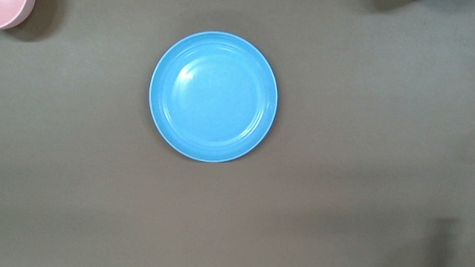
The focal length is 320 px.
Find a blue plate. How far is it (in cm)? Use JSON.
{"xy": [214, 92], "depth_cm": 51.2}
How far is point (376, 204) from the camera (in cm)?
55.4
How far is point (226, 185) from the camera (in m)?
0.552
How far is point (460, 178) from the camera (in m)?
0.542
